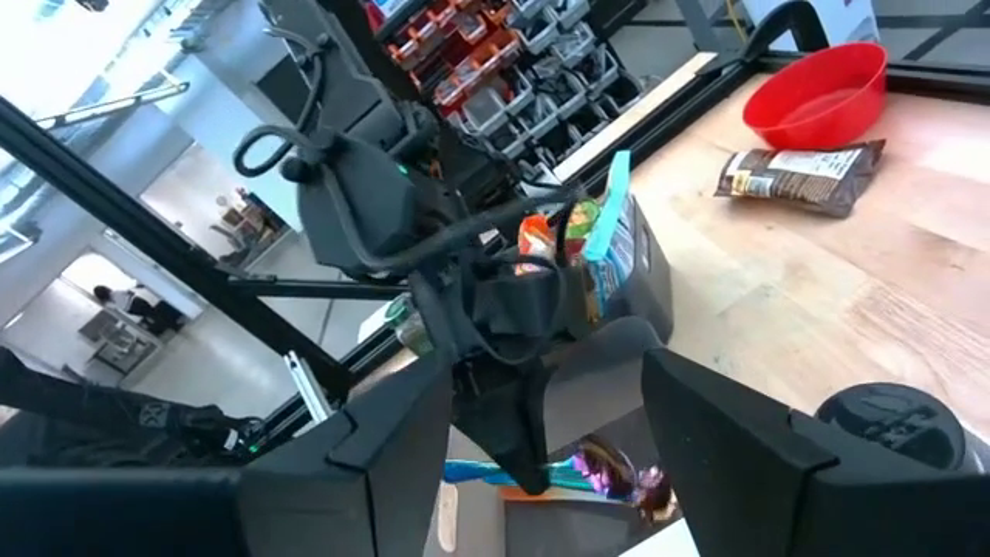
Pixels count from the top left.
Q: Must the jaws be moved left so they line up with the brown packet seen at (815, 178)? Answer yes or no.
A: no
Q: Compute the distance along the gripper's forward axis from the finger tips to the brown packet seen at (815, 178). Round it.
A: The brown packet seen at (815, 178) is 33 cm ahead.
